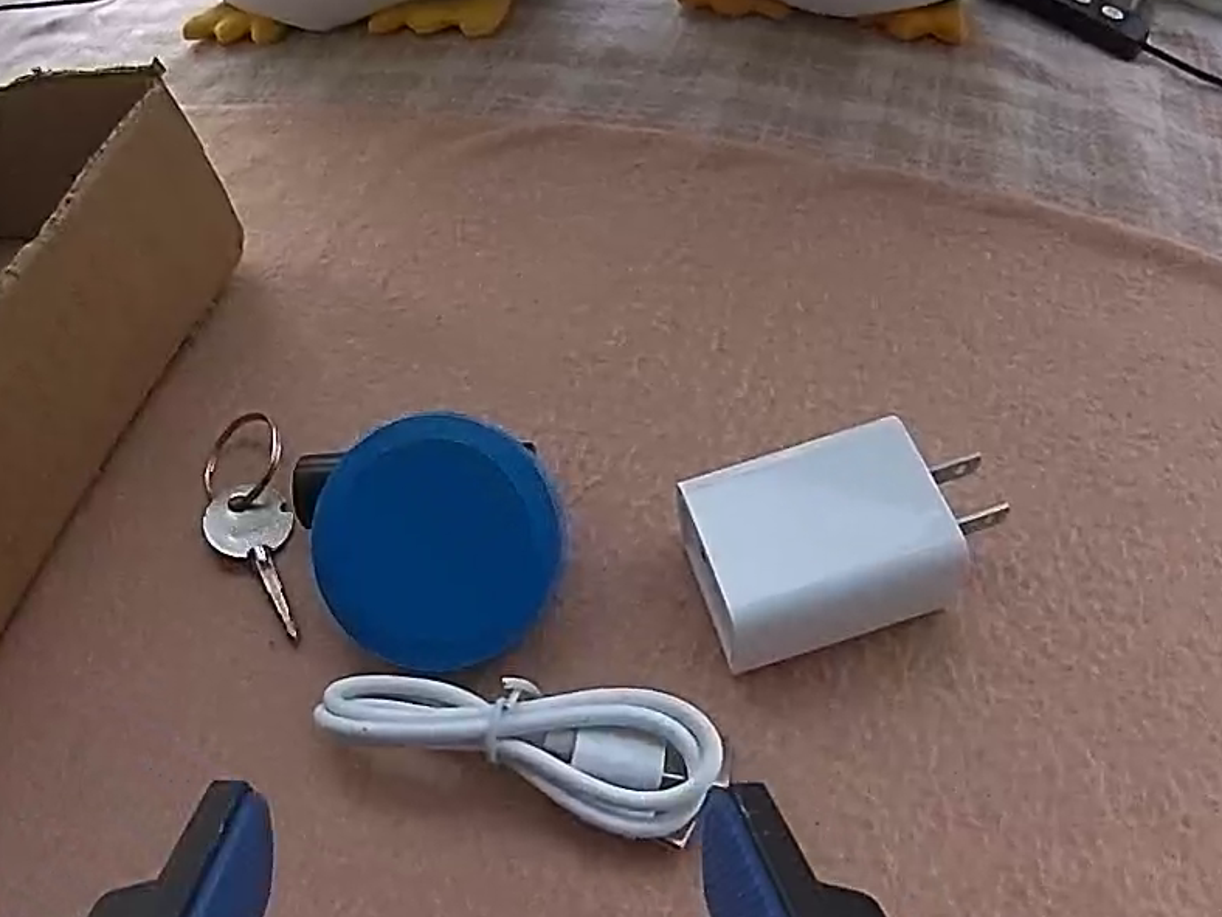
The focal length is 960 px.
If you tore the picture into two strips with a vertical tear separating the white charger block seen at (836, 537) from the blue disc, which strip would the blue disc be on, the left or right strip?
Answer:
left
If the key seen at (242, 531) were in the middle of the frame, which direction, left or right, would the camera turn to put the white charger block seen at (836, 537) there instead?
Answer:
right
When the wrist drifts left in the image from above the key seen at (242, 531), is it going toward or away from the blue disc?
Answer:
away from
